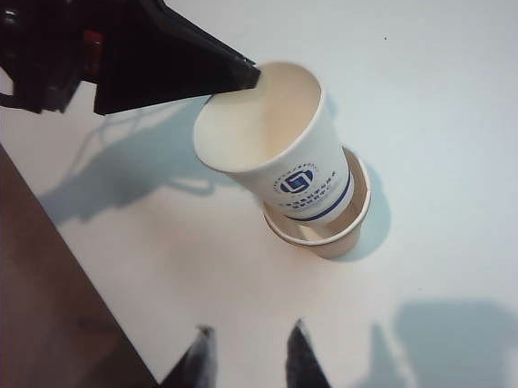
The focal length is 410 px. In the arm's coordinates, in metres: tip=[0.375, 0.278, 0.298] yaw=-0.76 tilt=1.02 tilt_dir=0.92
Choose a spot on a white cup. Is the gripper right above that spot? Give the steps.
White cup: pixel (268, 134)
Spot straight below the gripper: (339, 361)
Offset right in the image ~ -0.029 m
Offset up in the image ~ 0.120 m
Image right, in the arm's axes = (cos(yaw), sin(yaw)) = (cos(-0.76), sin(-0.76)) = (0.725, -0.689)
Image up, in the arm's axes = (-sin(yaw), cos(yaw)) = (0.689, 0.725)
Move = offset right * image right + offset up * image up = -0.029 * (0.725, -0.689) + 0.120 * (0.689, 0.725) = (0.062, 0.107) m
Target = tip + move = (0.375, 0.278) + (0.062, 0.107) = (0.437, 0.385) m
Distance to move = sqrt(0.062**2 + 0.107**2) = 0.124 m
Lined up (within 0.02 m)? 0.124 >= 0.02, so no
